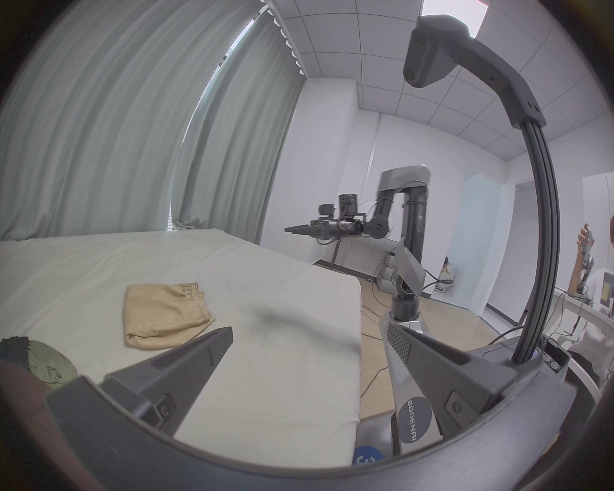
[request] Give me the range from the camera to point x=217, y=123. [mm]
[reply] Approx. 1103 mm
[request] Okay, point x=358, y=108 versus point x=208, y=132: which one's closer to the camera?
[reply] Point x=208, y=132
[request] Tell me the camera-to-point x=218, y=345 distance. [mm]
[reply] Approx. 77 mm
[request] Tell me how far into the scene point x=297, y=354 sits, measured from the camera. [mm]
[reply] Approx. 395 mm
